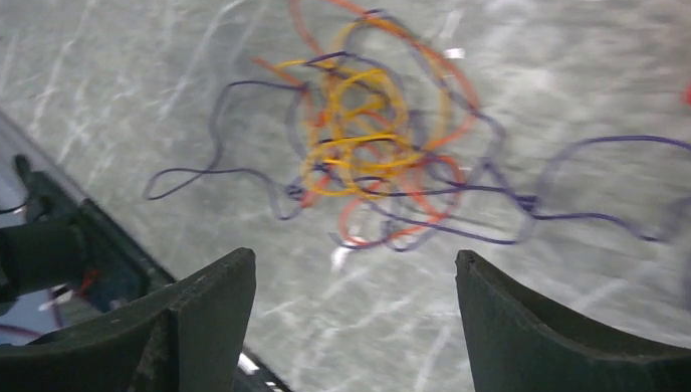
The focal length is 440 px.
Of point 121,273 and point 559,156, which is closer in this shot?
point 559,156

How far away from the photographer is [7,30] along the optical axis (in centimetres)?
48.2

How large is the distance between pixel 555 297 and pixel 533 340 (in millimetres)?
157

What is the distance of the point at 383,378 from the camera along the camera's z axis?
275 mm

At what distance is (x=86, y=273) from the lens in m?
0.428

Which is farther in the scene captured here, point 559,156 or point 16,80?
point 16,80

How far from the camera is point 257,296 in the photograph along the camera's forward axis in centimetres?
32.7

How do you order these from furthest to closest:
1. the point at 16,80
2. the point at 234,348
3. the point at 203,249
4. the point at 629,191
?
the point at 16,80 → the point at 203,249 → the point at 629,191 → the point at 234,348

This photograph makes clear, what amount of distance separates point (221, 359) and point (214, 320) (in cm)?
1.3

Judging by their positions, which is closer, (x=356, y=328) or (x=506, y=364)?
(x=506, y=364)

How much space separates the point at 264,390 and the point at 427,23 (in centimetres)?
28.0

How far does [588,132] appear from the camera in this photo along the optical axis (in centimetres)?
19.8

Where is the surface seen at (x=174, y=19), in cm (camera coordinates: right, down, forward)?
(-13.0, -13.5, 34.1)

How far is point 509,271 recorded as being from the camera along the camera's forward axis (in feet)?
0.737

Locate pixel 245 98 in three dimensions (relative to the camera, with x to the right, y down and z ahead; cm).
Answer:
(-7.0, -6.9, 31.1)

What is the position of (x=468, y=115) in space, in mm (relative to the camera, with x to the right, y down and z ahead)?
(65, -43, 228)

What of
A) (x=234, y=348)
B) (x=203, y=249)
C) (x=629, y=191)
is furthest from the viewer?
(x=203, y=249)

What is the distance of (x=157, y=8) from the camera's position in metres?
0.350

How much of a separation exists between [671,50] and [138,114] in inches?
14.69

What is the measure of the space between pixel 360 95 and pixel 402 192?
6.3 cm

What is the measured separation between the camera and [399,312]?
0.263 m

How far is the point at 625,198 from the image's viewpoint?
0.192 metres

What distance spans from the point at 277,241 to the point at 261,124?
0.082 meters
